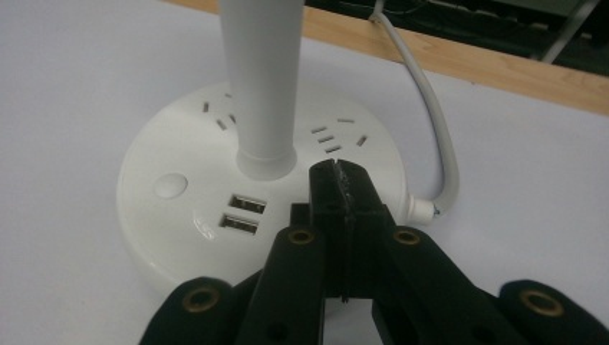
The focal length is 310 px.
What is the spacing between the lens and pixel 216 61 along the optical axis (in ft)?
0.721

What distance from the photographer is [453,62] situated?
0.282 meters

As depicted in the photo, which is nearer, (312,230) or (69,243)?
(312,230)

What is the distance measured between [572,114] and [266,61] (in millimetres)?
232

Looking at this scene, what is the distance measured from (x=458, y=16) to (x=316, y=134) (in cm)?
202.3

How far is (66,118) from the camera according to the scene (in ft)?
0.578

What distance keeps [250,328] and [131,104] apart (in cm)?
18.1

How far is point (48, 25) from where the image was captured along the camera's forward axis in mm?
235

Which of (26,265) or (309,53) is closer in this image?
(26,265)

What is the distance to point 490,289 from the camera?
0.127 meters

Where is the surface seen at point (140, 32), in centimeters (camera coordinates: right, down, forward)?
(-12.5, -10.7, 23.7)

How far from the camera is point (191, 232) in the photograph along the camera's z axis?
10.7 cm

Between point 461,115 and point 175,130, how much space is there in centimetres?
17.3

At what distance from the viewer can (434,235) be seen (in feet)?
0.479

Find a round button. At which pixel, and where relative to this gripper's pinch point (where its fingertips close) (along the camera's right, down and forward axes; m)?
(171, 186), offset (-0.059, -0.001, 0.005)

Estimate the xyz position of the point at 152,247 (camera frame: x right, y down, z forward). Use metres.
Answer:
(-0.050, 0.025, 0.103)

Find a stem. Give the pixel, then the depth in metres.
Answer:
(259, 86), 0.092 metres

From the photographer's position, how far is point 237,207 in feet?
0.373

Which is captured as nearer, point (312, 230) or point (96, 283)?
point (312, 230)
